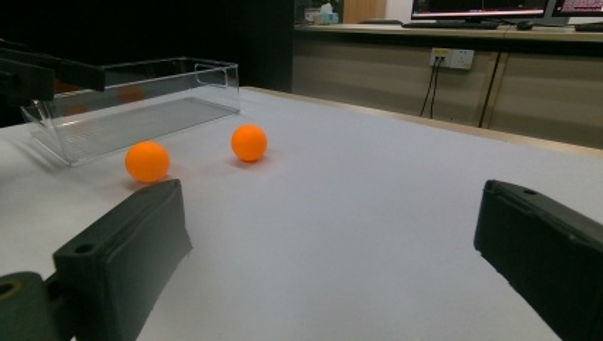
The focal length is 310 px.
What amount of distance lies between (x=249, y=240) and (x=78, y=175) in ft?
0.725

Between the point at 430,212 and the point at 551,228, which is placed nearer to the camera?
the point at 551,228

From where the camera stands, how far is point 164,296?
0.187 meters

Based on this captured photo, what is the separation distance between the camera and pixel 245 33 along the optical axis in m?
1.064

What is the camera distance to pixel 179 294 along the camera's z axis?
187 millimetres

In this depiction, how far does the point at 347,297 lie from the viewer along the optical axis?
0.605 feet

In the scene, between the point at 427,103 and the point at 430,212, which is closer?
the point at 430,212

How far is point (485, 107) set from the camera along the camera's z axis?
1.382 metres

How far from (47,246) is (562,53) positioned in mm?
1598

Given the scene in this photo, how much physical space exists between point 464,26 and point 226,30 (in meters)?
1.089

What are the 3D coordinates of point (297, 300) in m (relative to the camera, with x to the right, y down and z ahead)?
(-0.002, 0.078, 0.184)

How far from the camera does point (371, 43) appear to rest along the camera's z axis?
1594mm

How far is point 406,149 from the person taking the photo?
37.4 cm

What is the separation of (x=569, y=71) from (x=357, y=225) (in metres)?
1.422

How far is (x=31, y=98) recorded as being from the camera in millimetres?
211

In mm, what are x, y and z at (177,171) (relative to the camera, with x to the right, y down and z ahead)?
(-133, 1, 330)

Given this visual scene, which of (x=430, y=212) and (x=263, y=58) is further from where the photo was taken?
(x=263, y=58)

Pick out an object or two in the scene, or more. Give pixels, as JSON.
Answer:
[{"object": "clear plastic tray", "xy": [134, 107]}]
